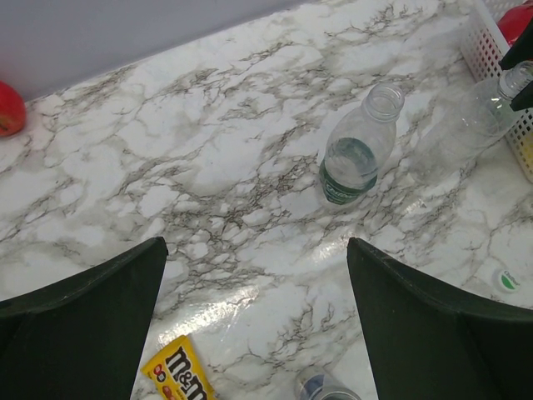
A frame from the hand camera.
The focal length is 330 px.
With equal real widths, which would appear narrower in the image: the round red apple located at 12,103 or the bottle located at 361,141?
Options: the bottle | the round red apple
the round red apple
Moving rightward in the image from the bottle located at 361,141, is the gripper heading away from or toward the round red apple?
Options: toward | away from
away from
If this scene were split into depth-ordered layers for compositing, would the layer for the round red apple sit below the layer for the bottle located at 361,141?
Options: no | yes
yes
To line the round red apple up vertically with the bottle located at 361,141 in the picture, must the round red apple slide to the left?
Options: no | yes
no
